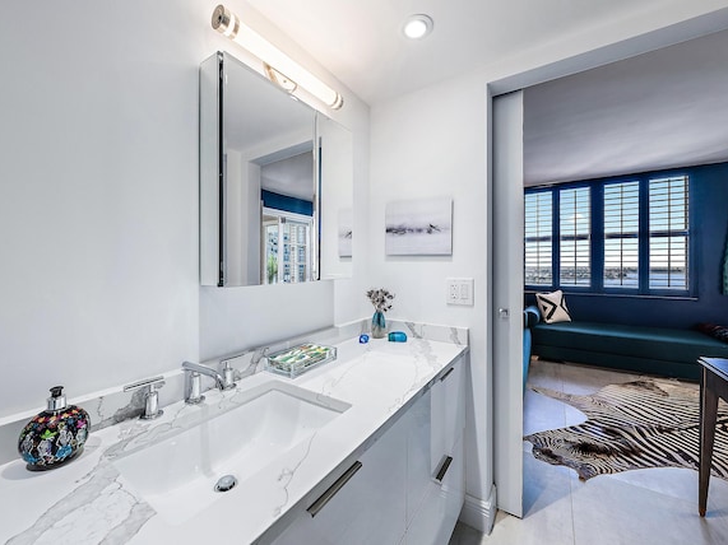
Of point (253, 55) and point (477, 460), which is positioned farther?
point (477, 460)

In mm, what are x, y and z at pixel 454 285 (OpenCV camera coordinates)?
(439, 65, 1595)

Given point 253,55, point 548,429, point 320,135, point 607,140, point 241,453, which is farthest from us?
point 607,140

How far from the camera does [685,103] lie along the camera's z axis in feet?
7.77

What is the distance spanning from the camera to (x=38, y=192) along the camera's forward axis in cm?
69

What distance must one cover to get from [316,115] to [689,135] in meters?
3.57

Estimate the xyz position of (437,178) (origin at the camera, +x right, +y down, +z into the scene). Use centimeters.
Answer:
(37, -47, 164)

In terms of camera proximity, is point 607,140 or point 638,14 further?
point 607,140

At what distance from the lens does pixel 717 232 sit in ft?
12.7

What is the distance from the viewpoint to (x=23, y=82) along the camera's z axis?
2.20 ft

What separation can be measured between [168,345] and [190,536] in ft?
1.94

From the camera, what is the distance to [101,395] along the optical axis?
0.77 m

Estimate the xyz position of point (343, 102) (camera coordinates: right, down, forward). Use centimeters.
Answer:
(-11, -86, 162)

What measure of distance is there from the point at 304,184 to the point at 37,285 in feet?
2.88

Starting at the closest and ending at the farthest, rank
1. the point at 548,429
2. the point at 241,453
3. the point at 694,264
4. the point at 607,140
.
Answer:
the point at 241,453 → the point at 548,429 → the point at 607,140 → the point at 694,264

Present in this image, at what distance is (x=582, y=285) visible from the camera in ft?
15.3

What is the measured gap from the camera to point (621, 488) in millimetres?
1806

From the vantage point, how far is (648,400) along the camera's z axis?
2.98 meters

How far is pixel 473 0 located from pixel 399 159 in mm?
724

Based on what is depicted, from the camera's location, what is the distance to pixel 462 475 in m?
1.50

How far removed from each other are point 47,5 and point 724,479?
11.3 feet

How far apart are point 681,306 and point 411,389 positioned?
4.76 m

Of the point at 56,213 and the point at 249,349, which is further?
the point at 249,349
